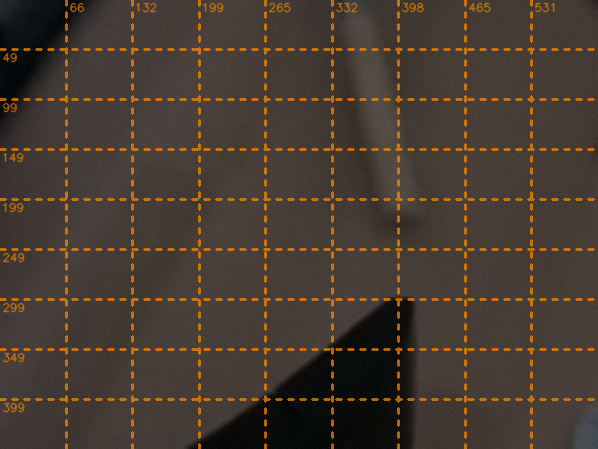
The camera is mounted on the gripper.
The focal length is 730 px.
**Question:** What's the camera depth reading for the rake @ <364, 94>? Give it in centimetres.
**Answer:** 30 centimetres

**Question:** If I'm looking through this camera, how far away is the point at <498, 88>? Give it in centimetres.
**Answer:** 31 centimetres

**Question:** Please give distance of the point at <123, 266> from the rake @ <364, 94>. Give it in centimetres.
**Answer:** 12 centimetres

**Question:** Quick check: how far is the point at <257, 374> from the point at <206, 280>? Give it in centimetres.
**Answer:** 4 centimetres

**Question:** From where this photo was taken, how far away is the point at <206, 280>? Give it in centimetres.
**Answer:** 29 centimetres

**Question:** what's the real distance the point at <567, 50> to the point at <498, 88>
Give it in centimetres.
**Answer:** 4 centimetres

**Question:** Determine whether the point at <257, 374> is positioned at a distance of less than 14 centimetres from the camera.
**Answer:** nope

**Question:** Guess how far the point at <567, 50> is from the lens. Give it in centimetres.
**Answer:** 31 centimetres

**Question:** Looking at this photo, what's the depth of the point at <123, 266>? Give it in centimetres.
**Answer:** 30 centimetres

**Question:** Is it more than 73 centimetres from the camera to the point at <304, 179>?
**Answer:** nope

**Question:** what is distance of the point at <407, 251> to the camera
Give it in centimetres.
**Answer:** 28 centimetres

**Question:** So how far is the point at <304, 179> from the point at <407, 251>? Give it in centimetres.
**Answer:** 5 centimetres

